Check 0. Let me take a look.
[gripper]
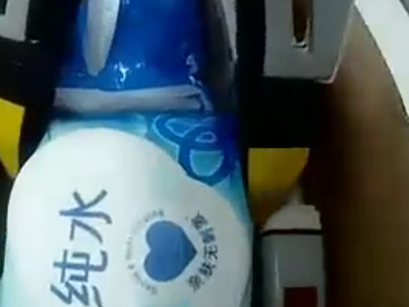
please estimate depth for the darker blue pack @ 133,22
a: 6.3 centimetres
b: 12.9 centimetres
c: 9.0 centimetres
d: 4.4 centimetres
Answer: b: 12.9 centimetres
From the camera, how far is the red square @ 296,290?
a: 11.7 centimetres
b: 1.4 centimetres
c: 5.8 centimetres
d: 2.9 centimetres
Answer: a: 11.7 centimetres
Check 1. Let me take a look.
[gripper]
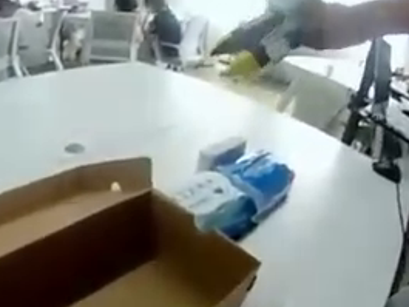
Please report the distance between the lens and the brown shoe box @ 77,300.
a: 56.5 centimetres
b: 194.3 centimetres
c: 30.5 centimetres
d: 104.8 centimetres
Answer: c: 30.5 centimetres
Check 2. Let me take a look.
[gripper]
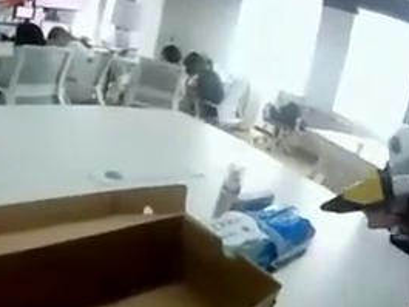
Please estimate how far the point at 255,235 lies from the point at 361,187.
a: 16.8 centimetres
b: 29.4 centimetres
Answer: a: 16.8 centimetres
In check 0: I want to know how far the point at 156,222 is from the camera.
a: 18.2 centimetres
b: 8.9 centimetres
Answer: b: 8.9 centimetres
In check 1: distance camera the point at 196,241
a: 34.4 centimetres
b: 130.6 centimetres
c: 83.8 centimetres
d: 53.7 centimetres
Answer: a: 34.4 centimetres
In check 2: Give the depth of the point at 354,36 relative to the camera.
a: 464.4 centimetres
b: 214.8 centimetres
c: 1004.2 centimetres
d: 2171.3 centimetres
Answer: a: 464.4 centimetres
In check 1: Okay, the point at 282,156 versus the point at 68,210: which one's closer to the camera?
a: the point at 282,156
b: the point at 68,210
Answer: b: the point at 68,210
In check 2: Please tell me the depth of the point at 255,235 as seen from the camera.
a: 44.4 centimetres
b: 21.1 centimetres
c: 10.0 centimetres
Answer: a: 44.4 centimetres
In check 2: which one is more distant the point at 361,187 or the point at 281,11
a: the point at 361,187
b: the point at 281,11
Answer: b: the point at 281,11
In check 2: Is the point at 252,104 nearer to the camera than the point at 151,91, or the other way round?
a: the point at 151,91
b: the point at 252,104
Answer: a: the point at 151,91
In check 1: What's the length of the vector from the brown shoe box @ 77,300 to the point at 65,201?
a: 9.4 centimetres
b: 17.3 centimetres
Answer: b: 17.3 centimetres
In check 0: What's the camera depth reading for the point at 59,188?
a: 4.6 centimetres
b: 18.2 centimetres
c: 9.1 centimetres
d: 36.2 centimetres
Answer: c: 9.1 centimetres
